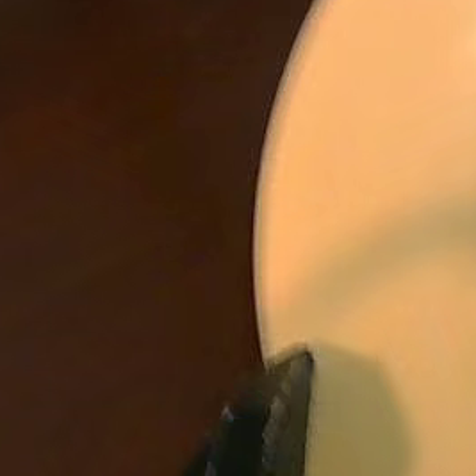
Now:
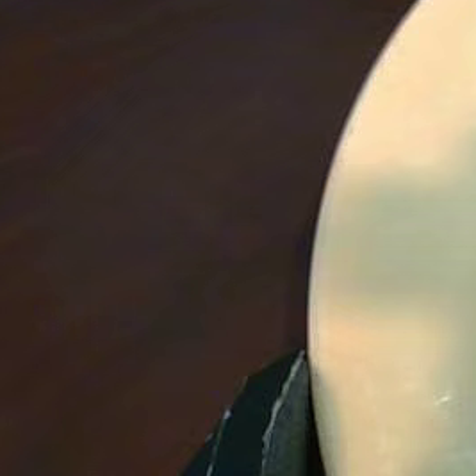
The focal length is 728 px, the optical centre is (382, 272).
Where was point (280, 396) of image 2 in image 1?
on the gripper
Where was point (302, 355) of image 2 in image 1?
on the gripper
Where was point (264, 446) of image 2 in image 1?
on the gripper
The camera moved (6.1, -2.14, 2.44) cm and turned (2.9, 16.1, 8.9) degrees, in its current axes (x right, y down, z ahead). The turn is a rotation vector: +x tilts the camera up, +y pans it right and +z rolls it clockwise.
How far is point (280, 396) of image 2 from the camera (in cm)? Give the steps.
Same point in image 1: it moves with the camera, so can't triangulate
Depth ≈ 9.0 cm
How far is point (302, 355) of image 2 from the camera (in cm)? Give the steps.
Same point in image 1: it moves with the camera, so can't triangulate
Depth ≈ 9.9 cm
